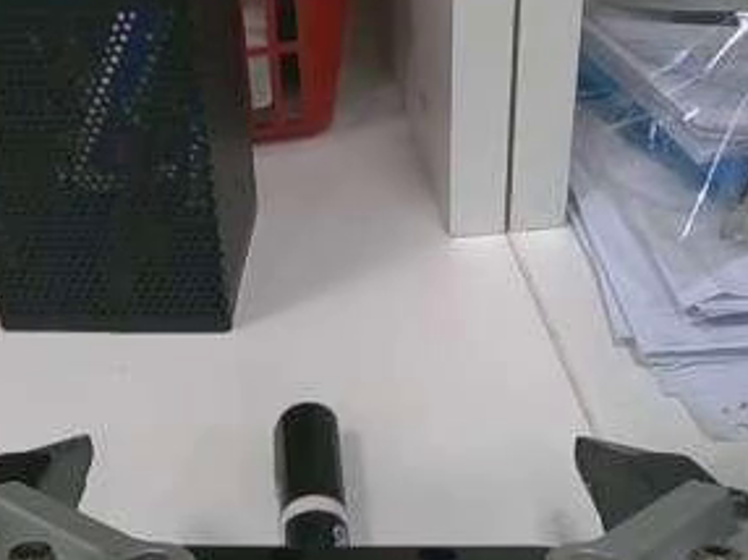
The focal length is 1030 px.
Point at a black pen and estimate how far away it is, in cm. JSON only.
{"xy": [304, 474], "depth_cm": 23.4}
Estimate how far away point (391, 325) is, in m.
0.300
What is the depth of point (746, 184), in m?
0.304
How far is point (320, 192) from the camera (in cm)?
36.6
